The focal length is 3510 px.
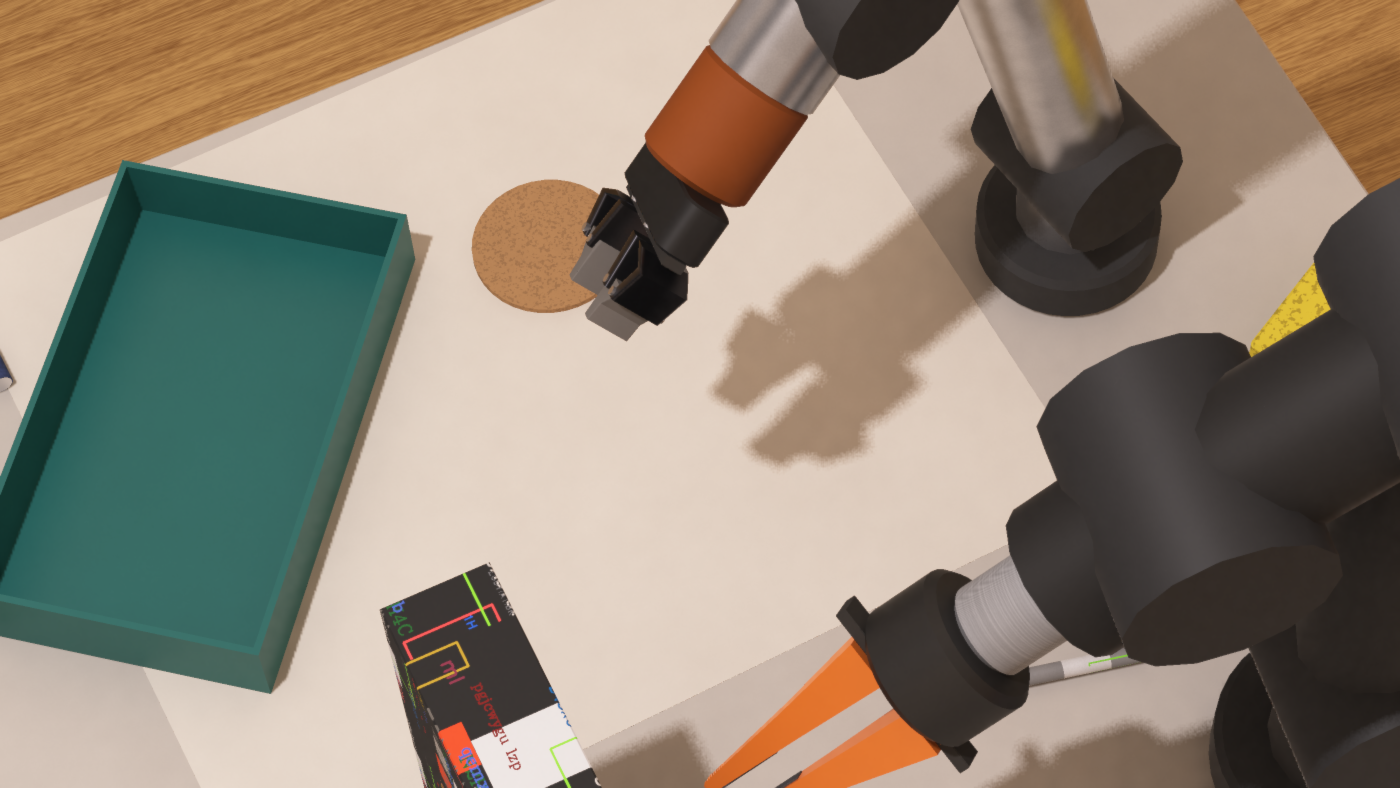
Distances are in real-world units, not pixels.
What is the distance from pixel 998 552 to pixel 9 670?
533mm

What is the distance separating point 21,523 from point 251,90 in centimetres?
131.8

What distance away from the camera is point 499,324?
77.52 inches

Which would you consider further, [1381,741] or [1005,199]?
[1005,199]

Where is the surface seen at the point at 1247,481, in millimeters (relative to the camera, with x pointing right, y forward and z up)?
(228, 1458, -36)

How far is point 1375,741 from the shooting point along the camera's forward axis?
165.9 cm

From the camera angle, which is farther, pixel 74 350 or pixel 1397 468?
pixel 74 350

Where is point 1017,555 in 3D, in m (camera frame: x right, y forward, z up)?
(0.137, 1.514, -0.070)

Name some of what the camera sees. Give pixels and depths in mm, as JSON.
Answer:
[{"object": "coaster", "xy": [534, 245], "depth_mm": 1989}]

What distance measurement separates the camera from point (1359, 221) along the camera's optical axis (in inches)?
56.43

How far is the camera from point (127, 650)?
1856mm

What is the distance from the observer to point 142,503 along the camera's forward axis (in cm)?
191.6

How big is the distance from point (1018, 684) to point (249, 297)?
60.5 cm

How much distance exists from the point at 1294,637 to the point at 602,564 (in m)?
0.40

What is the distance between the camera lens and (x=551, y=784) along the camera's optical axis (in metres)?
1.52

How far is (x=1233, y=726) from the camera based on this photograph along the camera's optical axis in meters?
1.80

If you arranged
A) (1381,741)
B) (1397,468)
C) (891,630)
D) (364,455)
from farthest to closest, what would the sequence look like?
(364,455), (1381,741), (891,630), (1397,468)

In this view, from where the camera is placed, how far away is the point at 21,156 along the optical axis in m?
3.16
